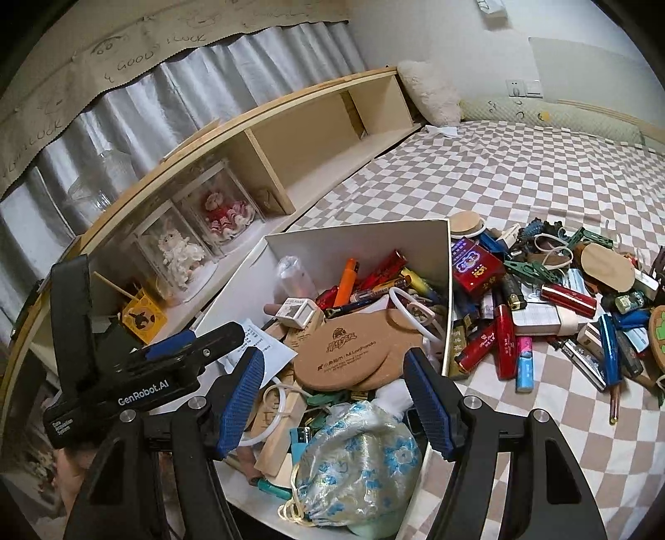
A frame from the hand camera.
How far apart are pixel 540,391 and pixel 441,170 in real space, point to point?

580 millimeters

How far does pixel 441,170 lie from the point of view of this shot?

588 millimeters

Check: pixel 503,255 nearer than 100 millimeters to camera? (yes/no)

no

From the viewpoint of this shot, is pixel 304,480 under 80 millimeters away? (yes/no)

no

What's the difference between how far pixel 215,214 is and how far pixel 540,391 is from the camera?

424 millimeters

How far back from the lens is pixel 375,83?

803 millimeters

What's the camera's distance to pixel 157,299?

568 millimeters

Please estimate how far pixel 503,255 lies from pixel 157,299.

760 millimeters

